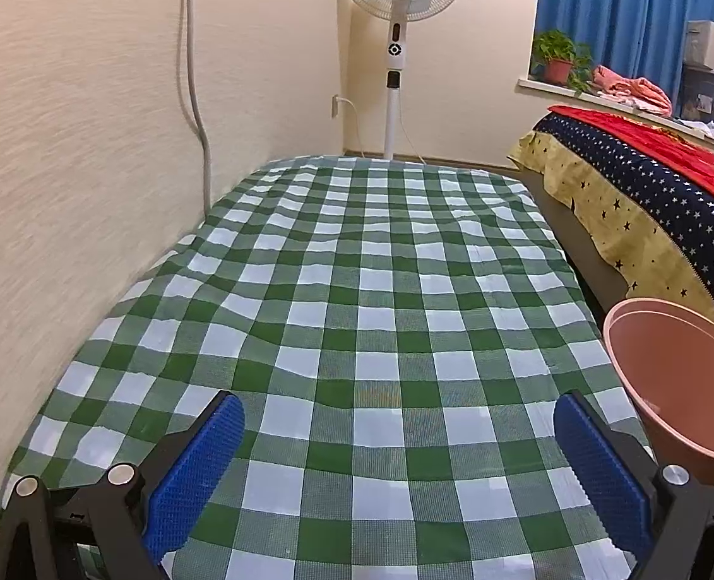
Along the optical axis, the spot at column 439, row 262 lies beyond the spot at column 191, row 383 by 15.6 cm.
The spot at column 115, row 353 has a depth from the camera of 26.7 cm.
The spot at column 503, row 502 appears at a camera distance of 18.7 cm.
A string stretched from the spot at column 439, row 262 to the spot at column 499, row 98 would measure 139.6 cm.
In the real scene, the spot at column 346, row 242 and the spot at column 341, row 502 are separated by 29.7 cm, point to point.
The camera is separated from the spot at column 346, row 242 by 43.4 cm.
